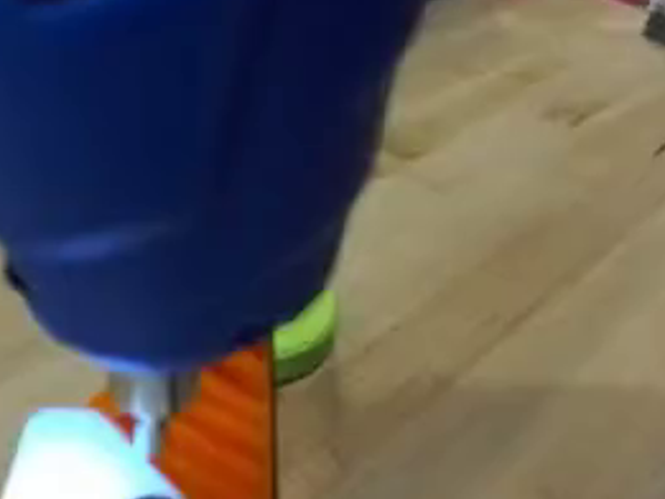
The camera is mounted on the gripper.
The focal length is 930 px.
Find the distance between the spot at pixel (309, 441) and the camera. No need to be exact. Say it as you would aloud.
Three hundred eighty-nine millimetres
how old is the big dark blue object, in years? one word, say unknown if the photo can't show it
unknown
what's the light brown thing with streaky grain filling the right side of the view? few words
a wooden surface
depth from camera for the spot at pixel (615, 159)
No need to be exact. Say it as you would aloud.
Six hundred fifty-eight millimetres
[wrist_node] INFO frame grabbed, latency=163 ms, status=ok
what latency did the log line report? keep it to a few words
163 ms
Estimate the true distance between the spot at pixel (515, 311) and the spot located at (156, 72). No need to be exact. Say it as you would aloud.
Four hundred thirty-six millimetres
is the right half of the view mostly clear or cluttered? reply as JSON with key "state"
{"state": "clear"}
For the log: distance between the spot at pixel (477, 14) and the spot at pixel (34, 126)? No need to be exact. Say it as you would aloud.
Eight hundred twenty-four millimetres
